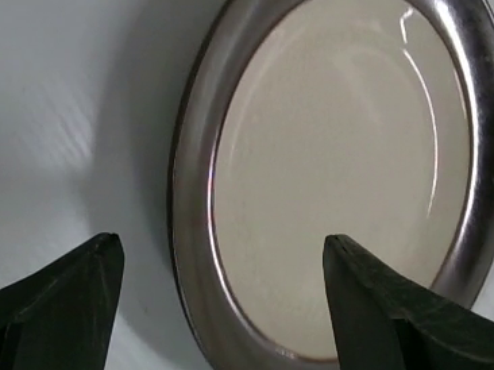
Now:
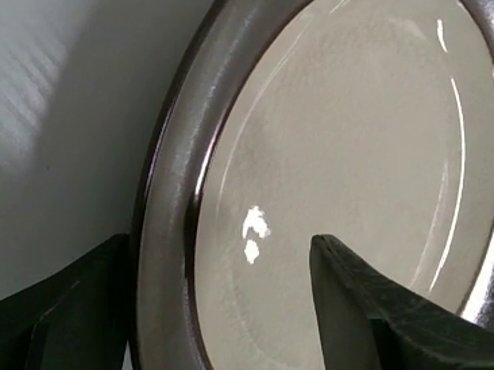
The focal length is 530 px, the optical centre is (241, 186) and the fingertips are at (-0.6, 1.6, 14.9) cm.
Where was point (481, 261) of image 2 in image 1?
[453, 242]
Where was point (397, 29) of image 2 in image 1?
[370, 30]
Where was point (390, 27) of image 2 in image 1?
[359, 32]
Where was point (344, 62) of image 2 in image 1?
[322, 60]
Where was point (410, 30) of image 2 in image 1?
[382, 34]
